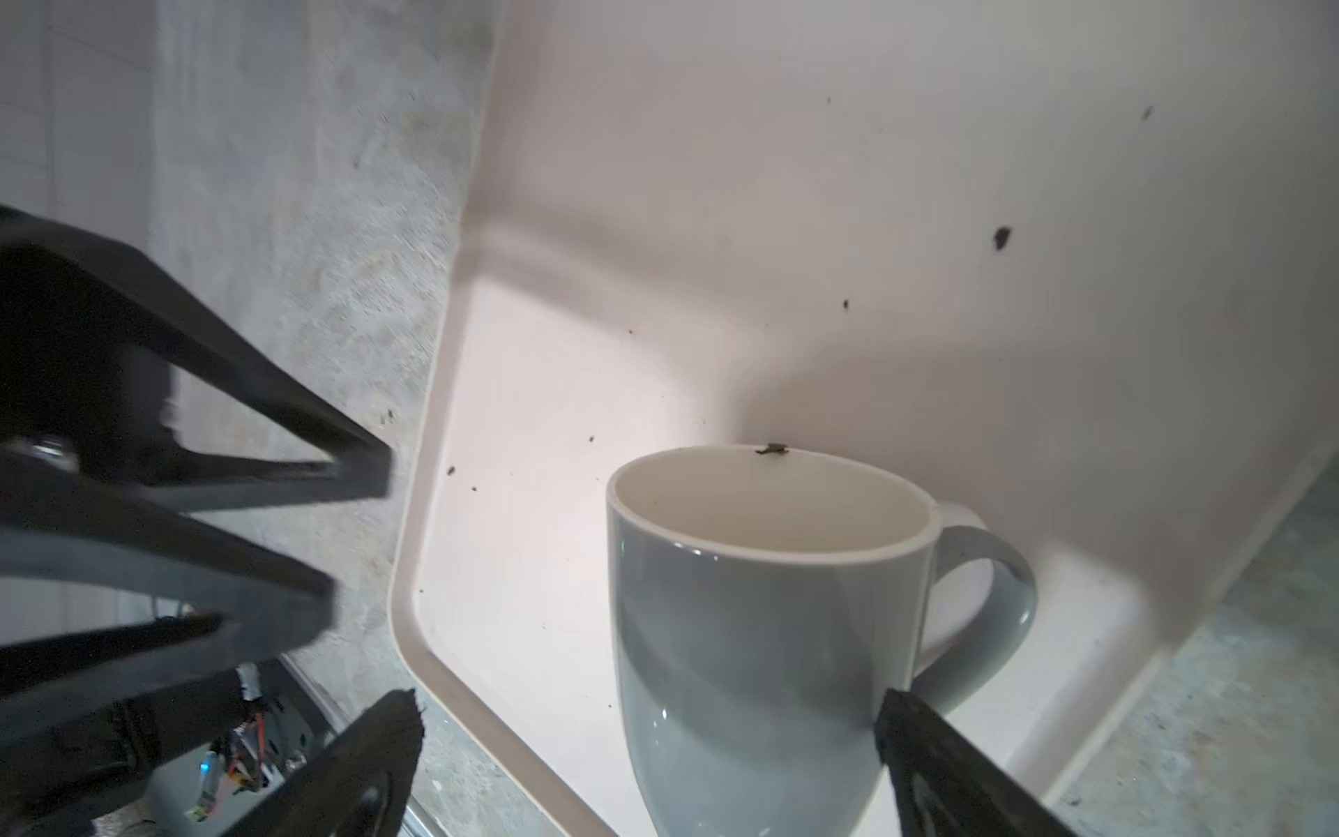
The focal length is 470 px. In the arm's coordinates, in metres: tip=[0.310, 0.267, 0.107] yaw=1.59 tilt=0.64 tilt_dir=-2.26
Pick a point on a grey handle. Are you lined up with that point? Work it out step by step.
Grey handle: pixel (987, 640)
Spot straight below the gripper: (758, 581)
Offset right in the picture ≈ 0.069 m
Offset up in the picture ≈ -0.005 m
Picture right, in the arm's axes = (cos(yaw), sin(yaw)) = (cos(1.59), sin(1.59)) = (-0.019, 1.000)
Picture up, in the arm's axes = (-sin(yaw), cos(yaw)) = (-1.000, -0.019)
Move = offset right × picture right + offset up × picture up = 0.069 × (-0.019, 1.000) + (-0.005) × (-1.000, -0.019) = (0.004, 0.069) m
New position = tip + move = (0.310, 0.267) + (0.004, 0.069) = (0.314, 0.336) m
Length of the move = √(0.004² + 0.069²) = 0.069 m
Lined up (within 0.02 m)? 0.069 ≥ 0.02, so no
